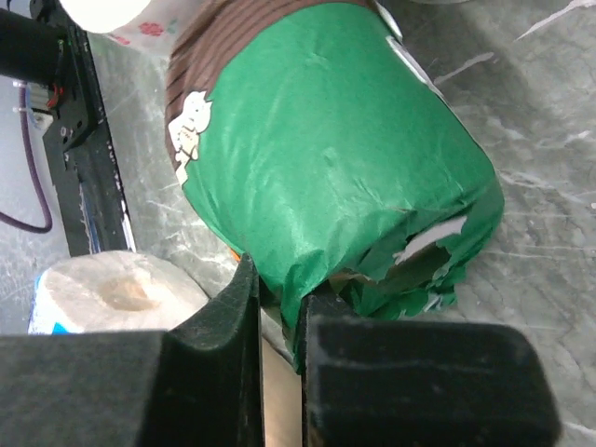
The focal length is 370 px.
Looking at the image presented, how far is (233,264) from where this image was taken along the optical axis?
10.81 inches

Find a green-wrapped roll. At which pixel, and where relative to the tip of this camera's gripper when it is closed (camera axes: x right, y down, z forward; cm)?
(325,159), offset (0.9, -3.5, -3.9)

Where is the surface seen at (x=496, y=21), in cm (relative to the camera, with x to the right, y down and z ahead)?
(9.2, -9.5, 17.3)

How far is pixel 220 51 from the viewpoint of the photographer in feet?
0.438

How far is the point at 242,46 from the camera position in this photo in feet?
0.423

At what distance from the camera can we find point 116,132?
0.357 meters

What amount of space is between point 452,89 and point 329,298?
0.463 ft

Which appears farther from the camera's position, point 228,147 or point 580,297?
point 580,297

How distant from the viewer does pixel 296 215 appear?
112mm

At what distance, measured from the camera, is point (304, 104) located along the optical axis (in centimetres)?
11.6

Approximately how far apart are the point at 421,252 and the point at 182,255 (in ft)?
0.762

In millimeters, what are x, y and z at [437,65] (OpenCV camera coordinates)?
(69, -81, 189)

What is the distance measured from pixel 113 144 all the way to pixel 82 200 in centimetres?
7.6

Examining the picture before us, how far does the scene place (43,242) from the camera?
448 mm

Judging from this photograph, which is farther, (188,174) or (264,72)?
(188,174)

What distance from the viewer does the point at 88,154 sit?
15.10 inches

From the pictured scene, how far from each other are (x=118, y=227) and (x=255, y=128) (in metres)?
0.291

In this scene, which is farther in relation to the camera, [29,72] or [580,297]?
[29,72]
